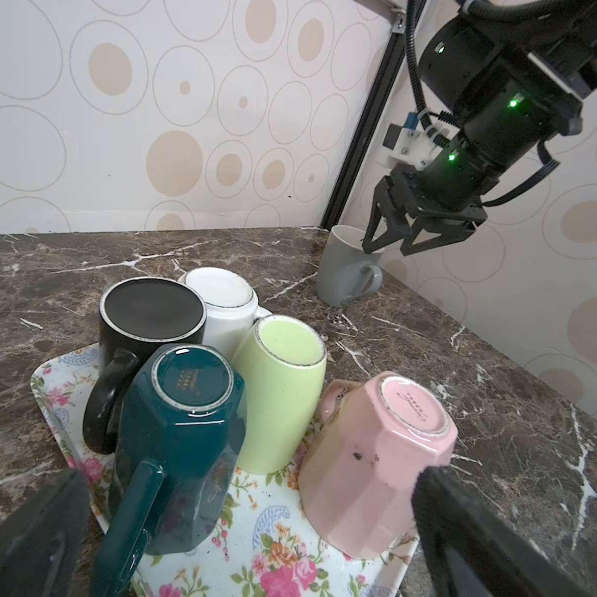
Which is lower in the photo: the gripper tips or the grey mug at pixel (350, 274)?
The gripper tips are lower in the photo.
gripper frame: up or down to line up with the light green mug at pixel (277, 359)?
Shift down.
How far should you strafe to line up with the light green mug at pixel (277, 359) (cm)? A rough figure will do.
2 cm to the right or so.
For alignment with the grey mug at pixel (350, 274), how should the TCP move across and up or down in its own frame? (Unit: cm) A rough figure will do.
The gripper should go 15 cm to the right and 10 cm down.
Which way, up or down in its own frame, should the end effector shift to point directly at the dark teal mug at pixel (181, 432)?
Go down.
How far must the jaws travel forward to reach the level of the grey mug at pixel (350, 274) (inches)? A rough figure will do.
It's 15 in.
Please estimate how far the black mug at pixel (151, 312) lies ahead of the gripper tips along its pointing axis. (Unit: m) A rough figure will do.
Around 0.16 m to go.
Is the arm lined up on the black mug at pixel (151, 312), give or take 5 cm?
no
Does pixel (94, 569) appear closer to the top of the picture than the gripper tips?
No.
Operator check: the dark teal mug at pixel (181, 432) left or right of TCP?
Going by the photo, left.
